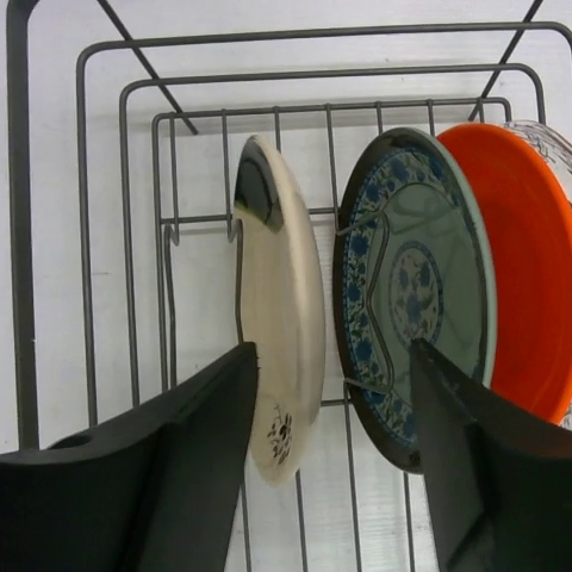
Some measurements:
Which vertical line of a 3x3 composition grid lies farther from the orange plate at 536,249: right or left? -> Left
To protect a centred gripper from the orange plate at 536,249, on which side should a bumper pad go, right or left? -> Right
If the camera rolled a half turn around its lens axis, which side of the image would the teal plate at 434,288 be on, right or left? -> Left
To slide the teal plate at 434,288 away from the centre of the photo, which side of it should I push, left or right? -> Left
